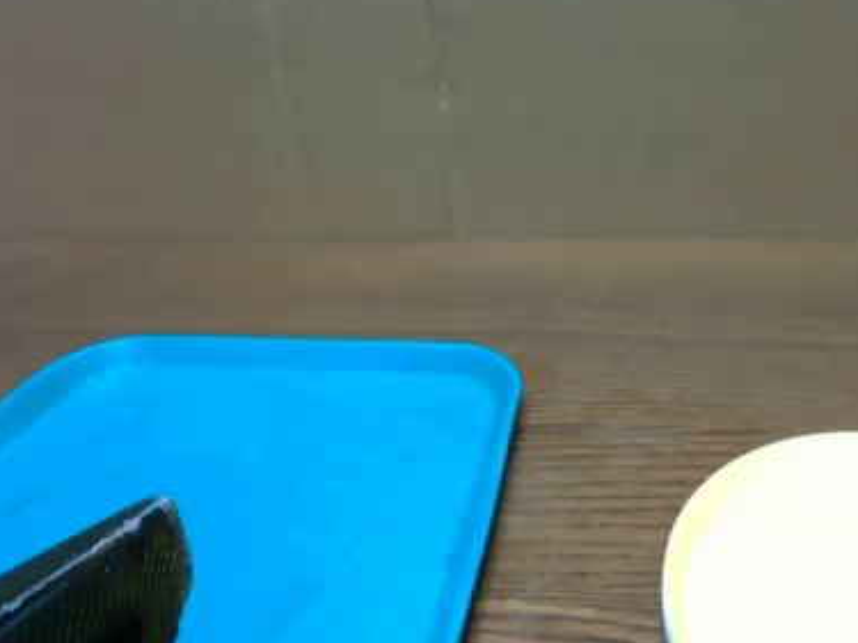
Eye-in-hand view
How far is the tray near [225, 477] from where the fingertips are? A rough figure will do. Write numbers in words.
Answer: Three hundred thirty-four millimetres
